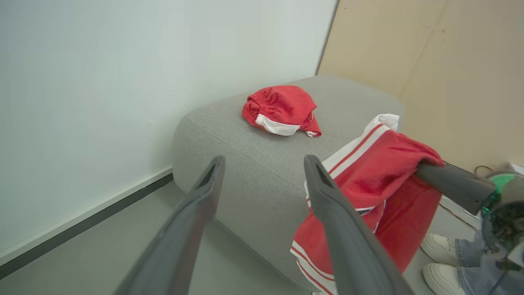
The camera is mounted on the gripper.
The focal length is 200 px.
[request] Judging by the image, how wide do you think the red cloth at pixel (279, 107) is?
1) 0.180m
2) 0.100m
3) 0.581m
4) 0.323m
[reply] 1
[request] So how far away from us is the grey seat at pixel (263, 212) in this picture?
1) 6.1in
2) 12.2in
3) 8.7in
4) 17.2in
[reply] 4
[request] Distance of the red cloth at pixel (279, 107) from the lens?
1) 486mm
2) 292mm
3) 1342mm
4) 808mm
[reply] 1
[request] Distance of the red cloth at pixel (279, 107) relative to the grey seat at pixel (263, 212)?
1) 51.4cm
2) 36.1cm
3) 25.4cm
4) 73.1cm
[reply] 3
